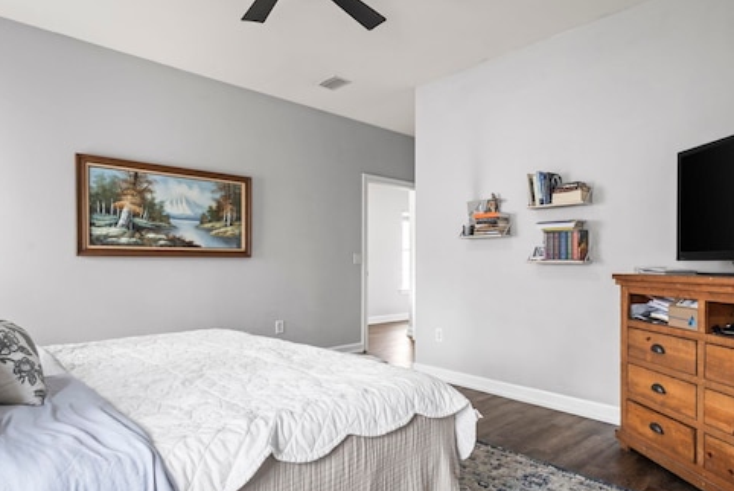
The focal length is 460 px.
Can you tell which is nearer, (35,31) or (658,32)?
(658,32)

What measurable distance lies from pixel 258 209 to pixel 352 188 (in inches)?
46.5

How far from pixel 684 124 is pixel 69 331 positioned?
4.39 metres

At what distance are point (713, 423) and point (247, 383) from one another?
1948 mm

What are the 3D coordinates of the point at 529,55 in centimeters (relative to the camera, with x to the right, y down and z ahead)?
(124, -143, 346)

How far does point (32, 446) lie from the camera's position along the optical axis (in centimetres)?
101

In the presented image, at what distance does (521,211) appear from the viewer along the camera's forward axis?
3466 millimetres

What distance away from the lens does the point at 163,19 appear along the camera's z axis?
3289 millimetres

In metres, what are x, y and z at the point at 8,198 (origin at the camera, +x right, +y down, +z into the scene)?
(-2.43, -0.31, 3.37)

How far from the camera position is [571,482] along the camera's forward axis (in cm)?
206

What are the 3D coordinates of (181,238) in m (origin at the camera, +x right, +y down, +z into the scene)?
(-1.58, -0.05, 4.10)

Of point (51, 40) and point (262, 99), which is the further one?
point (262, 99)

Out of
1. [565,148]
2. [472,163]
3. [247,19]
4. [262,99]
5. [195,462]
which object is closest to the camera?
[195,462]

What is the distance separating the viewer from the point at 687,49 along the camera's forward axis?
2.63 meters

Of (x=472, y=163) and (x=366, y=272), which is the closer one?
(x=472, y=163)

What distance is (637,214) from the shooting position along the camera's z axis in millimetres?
2788

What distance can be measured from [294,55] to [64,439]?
3330 mm

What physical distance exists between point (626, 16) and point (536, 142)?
94 cm

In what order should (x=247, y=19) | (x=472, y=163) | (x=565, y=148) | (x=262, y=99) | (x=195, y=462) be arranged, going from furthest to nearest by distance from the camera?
(x=262, y=99), (x=472, y=163), (x=565, y=148), (x=247, y=19), (x=195, y=462)

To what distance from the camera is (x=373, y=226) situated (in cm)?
815

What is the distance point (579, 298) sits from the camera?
9.99ft

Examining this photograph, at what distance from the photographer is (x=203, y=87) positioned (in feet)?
13.9

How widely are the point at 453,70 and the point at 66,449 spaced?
3.78 metres
